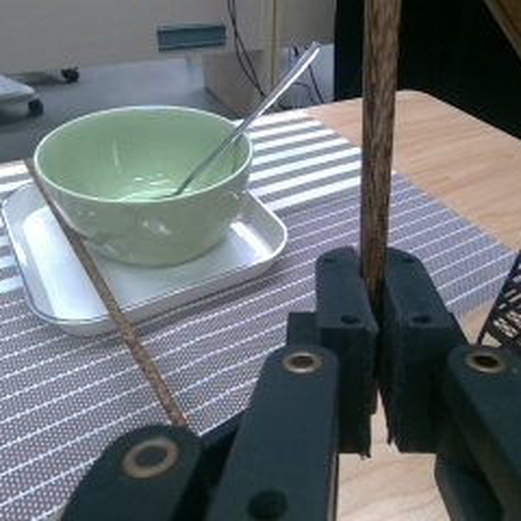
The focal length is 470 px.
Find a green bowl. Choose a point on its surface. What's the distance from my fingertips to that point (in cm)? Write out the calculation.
Where the fingertips would meet: pixel (355, 291), depth: about 11.4 cm
Green bowl: pixel (113, 159), depth: about 31.1 cm
Forward = object depth - fingertip depth = 31.1 - 11.4 = 19.7 cm
Right of the fingertips: about -14.3 cm
Down from the fingertips: about -7.4 cm
Total distance = sqrt(forward^2 + right^2 + down^2) = sqrt(19.7^2 + (-14.3)^2 + (-7.4)^2) = 25.4 cm
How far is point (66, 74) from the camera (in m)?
1.921
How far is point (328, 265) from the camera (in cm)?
10.0
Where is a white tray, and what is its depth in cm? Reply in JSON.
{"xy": [153, 289], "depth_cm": 27.6}
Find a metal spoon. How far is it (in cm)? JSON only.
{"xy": [313, 51], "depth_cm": 30.0}
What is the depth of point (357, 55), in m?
1.387
